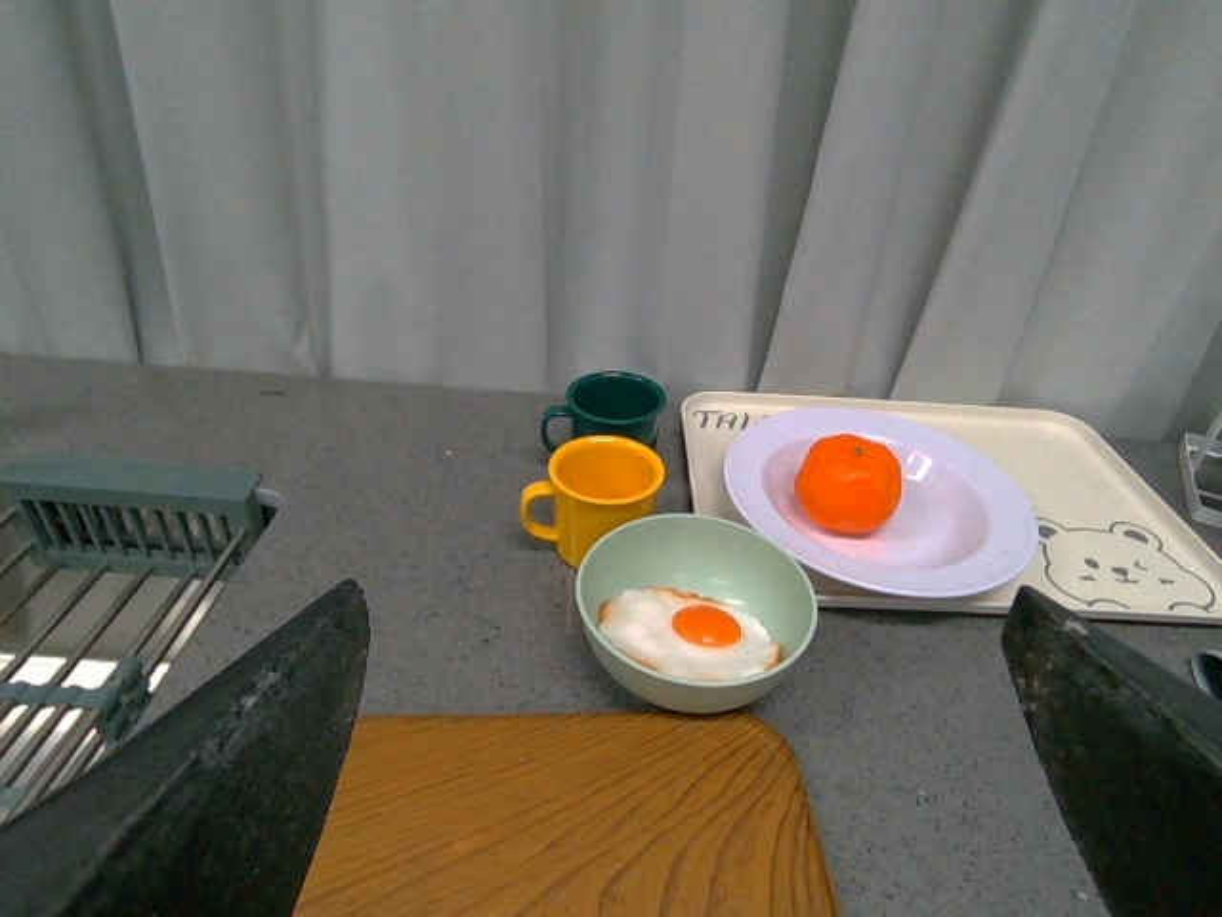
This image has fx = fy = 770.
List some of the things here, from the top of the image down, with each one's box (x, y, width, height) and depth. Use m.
1. dark green mug: [540, 371, 126, 80], 0.612 m
2. beige bear tray: [682, 392, 540, 233], 0.569 m
3. lavender plate: [724, 407, 315, 191], 0.569 m
4. orange fruit: [794, 434, 109, 101], 0.527 m
5. yellow mug: [519, 436, 145, 131], 0.534 m
6. green dish rack: [0, 455, 277, 366], 0.593 m
7. light green bowl: [575, 514, 242, 199], 0.474 m
8. fried egg: [600, 586, 183, 94], 0.442 m
9. brown wooden board: [298, 713, 540, 204], 0.355 m

